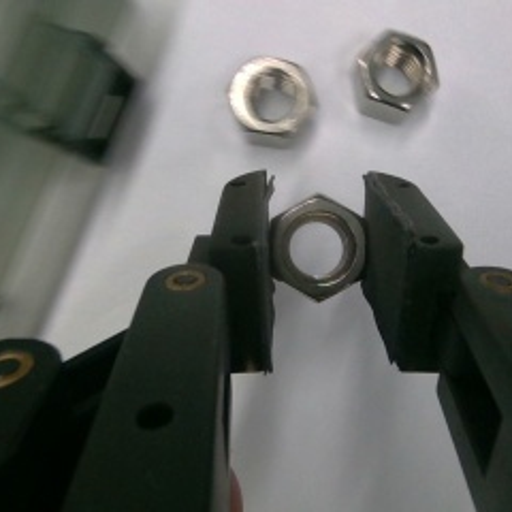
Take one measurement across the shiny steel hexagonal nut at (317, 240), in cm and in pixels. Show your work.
Physical span ≈ 2.3 cm
Endpoints: (317, 195), (317, 299)
Span in the image = 299 - 195 = 104 px
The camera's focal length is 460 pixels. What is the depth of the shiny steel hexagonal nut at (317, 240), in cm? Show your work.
Distance = focal length × physical span / span in the image = 460 × 2.3 / 104 = 10.2 cm
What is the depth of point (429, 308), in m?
0.085
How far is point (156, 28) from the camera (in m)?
0.134
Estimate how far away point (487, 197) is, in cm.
13.7
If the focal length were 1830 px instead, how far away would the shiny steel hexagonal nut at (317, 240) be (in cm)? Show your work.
Distance = focal length × physical span / span in the image = 1830 × 2.3 / 104 = 40.5 cm
